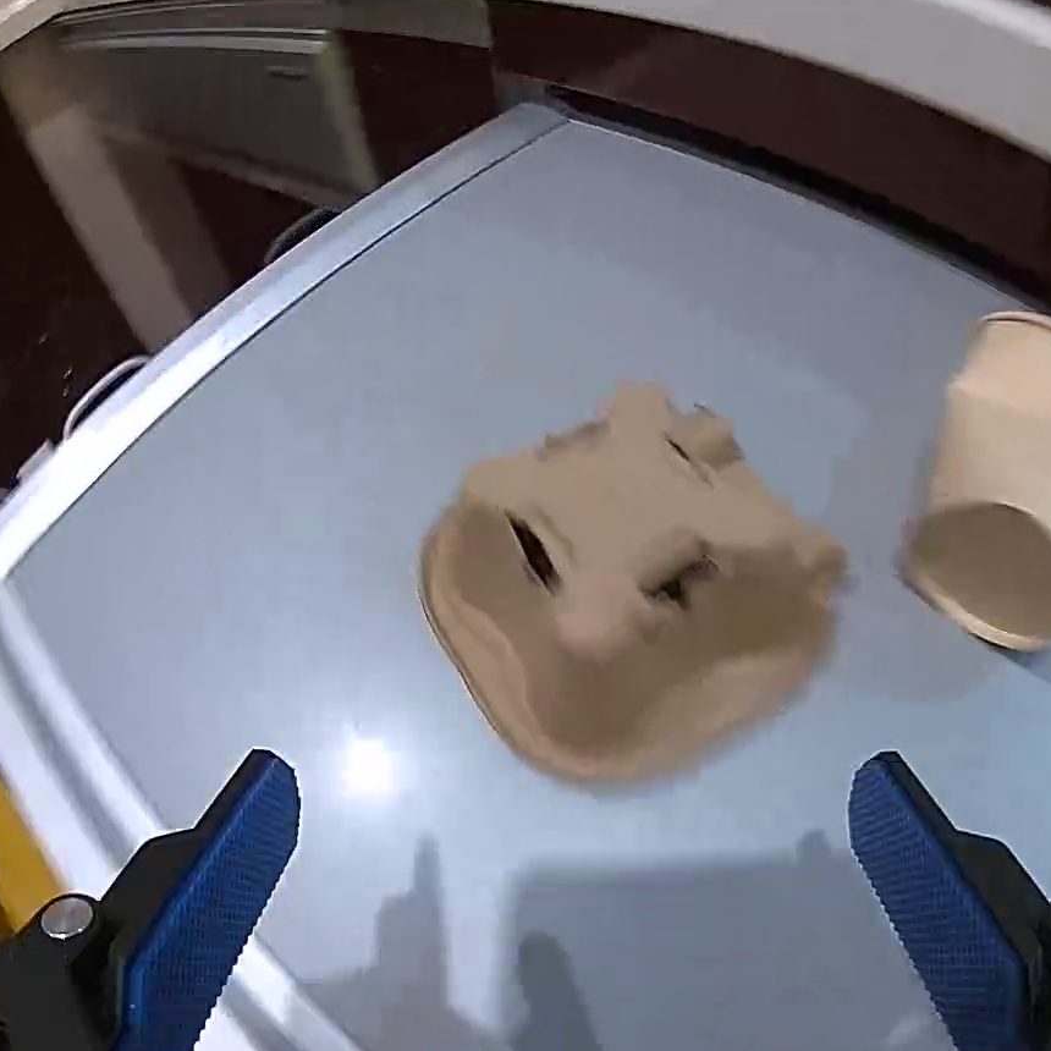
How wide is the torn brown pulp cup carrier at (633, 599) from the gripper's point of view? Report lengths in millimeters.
92mm.
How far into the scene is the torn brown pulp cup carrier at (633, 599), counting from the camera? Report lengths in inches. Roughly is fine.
6in.
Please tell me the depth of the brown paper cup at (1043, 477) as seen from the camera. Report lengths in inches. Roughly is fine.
6in.
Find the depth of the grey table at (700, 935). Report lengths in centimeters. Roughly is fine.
16cm.
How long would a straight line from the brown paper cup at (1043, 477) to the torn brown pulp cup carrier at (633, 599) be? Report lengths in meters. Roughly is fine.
0.11m.
